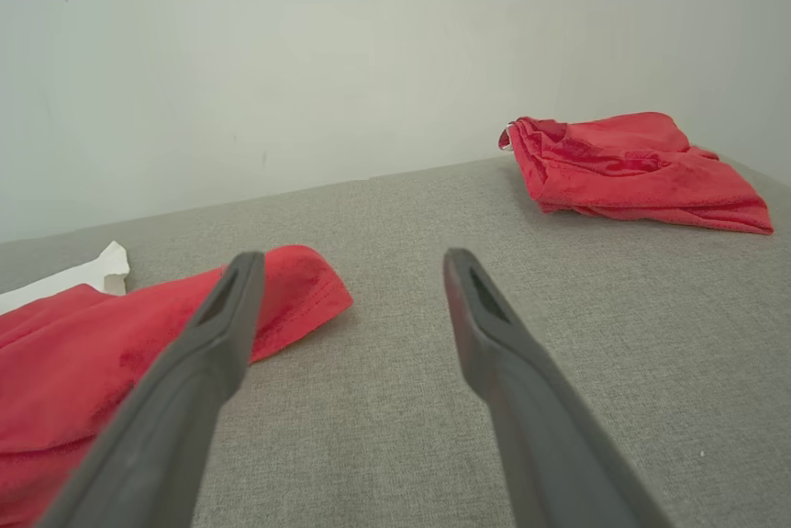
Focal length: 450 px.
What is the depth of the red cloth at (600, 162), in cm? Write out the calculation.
Real span ≈ 16.5 cm
Opposite edges: (515, 154), (741, 176)
Apparent span = sqrt((741 - 515)^2 + (176 - 154)^2) = 227 px
Distance = focal length * real span / apparent span = 450 * 16.5 / 227 = 32.7 cm
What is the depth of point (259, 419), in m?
0.228
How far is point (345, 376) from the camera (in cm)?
24.2
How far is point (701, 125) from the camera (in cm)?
63.3
